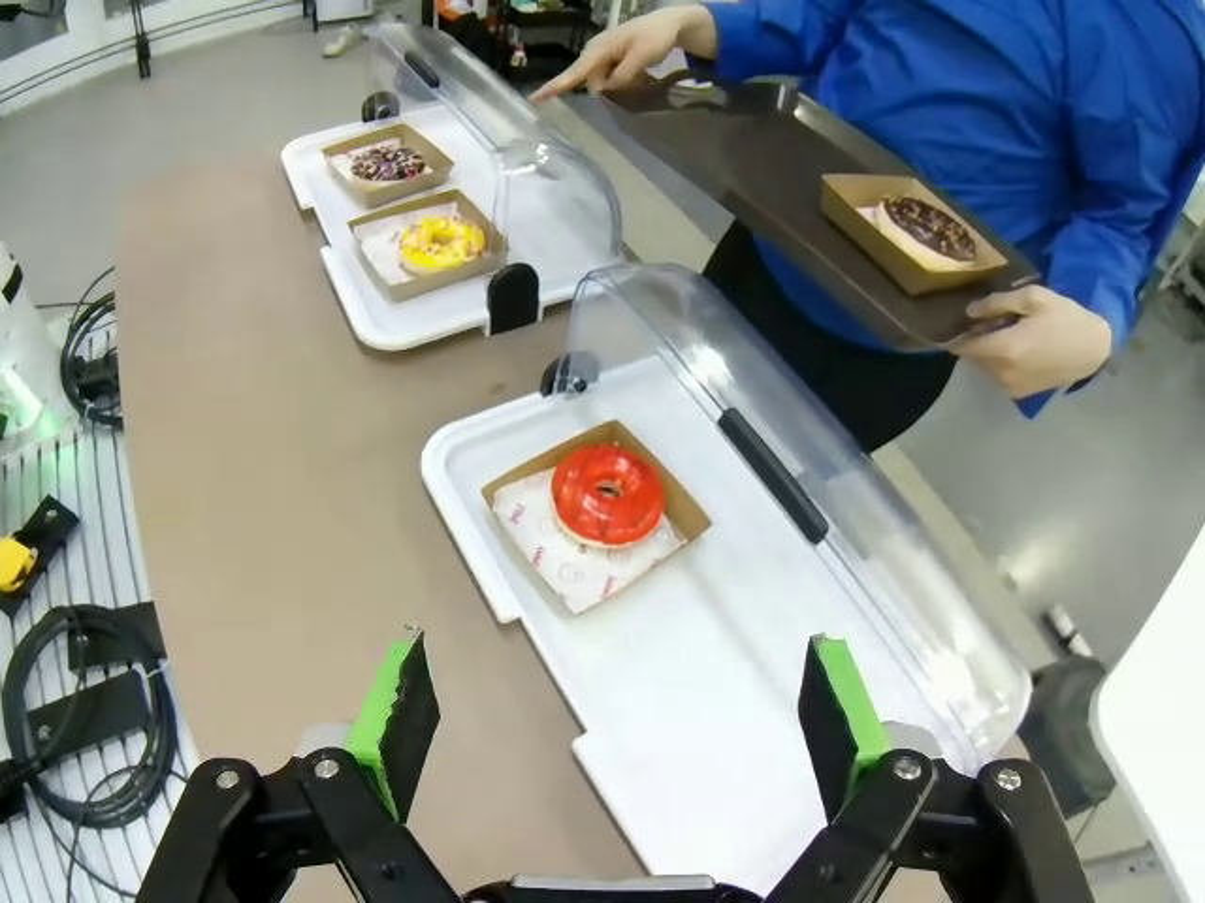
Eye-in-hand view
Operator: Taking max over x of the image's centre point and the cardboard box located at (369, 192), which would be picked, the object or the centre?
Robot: The centre
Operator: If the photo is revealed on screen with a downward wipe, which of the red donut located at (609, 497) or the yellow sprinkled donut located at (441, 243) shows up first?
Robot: The yellow sprinkled donut
